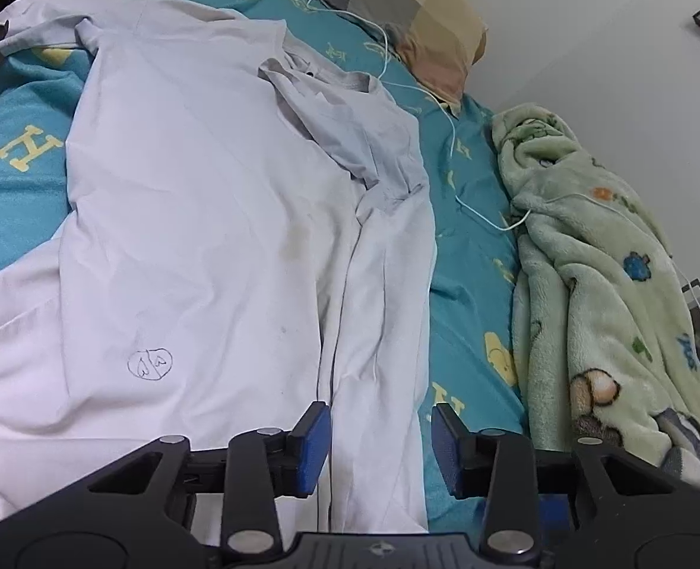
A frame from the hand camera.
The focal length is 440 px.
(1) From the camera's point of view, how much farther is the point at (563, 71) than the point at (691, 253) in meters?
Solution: approx. 0.502 metres
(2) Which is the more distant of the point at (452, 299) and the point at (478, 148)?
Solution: the point at (478, 148)
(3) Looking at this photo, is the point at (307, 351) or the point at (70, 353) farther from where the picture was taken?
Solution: the point at (307, 351)
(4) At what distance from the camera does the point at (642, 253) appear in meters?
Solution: approx. 0.572 metres
